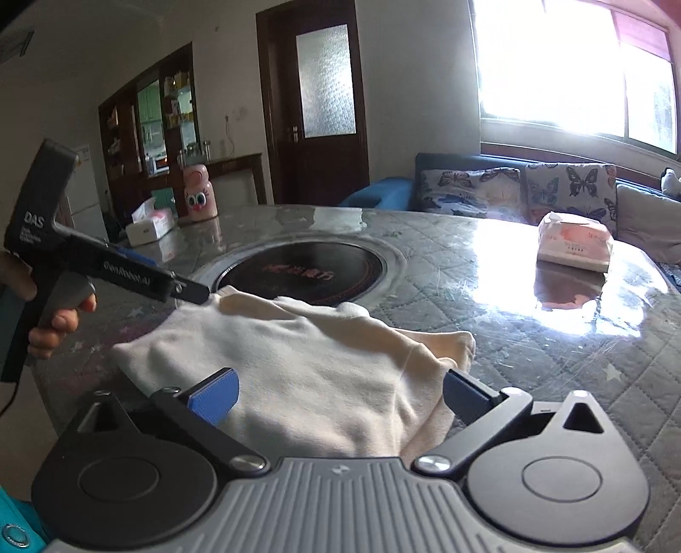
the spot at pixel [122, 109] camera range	296.0cm
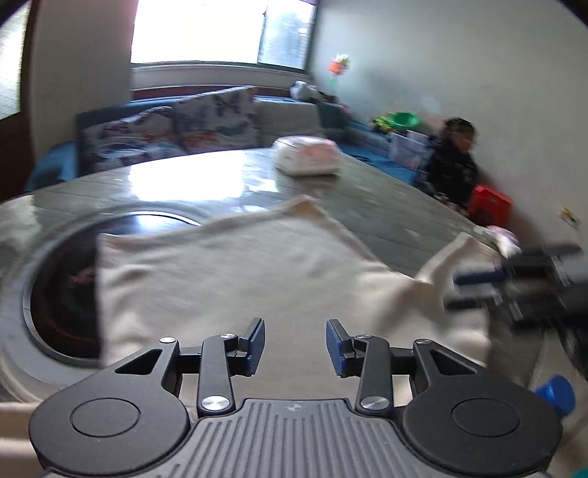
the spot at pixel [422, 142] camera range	179.4cm
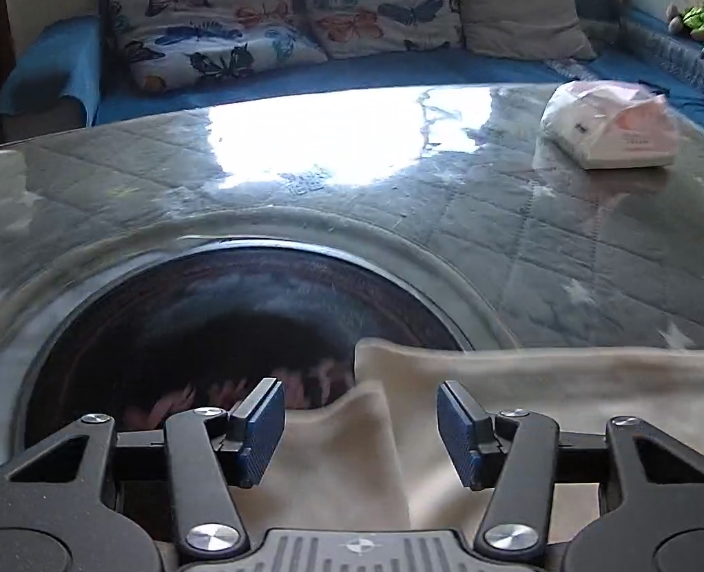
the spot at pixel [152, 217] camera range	33.1cm
